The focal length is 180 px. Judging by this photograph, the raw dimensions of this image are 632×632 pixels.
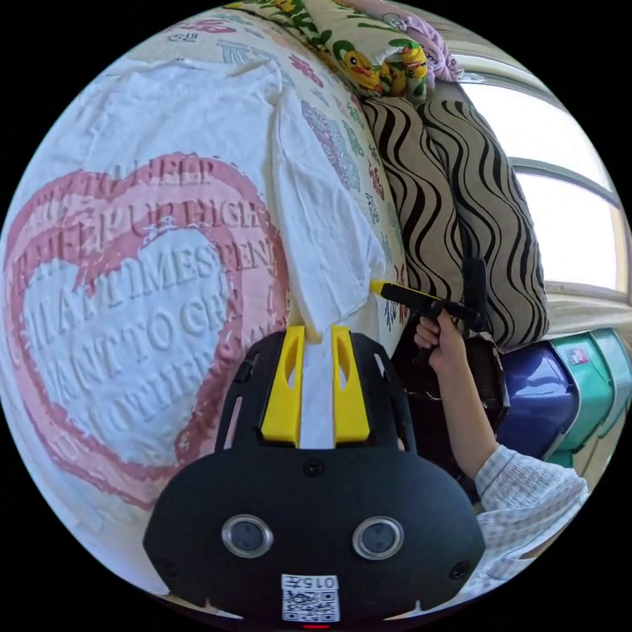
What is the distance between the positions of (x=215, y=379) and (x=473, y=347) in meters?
0.792

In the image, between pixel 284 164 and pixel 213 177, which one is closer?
pixel 213 177

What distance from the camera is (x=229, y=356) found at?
0.380 feet

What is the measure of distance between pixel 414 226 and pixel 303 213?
0.535m

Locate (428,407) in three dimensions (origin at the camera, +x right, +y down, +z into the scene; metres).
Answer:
(0.315, 0.247, 0.451)

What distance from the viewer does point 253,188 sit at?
0.390 ft

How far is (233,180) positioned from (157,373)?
0.458 ft

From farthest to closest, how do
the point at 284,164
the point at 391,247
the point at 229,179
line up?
the point at 391,247 → the point at 284,164 → the point at 229,179

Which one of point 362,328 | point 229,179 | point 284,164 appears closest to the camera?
point 229,179

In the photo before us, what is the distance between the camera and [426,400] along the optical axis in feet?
1.514

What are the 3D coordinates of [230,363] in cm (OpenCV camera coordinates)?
(-6.1, 2.7, 11.6)

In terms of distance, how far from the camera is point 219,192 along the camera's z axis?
9.8 cm

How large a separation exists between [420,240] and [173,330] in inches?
26.42

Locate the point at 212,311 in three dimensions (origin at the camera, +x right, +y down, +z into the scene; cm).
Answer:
(-6.8, -0.7, 10.6)

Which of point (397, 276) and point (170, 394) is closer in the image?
point (170, 394)

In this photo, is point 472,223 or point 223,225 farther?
point 472,223

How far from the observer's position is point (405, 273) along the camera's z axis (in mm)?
588

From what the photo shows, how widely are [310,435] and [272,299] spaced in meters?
0.158

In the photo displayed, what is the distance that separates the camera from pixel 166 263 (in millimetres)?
80

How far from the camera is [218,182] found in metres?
0.096

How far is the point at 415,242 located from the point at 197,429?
68.9 centimetres

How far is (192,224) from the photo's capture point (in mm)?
88

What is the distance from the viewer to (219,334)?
0.110 meters
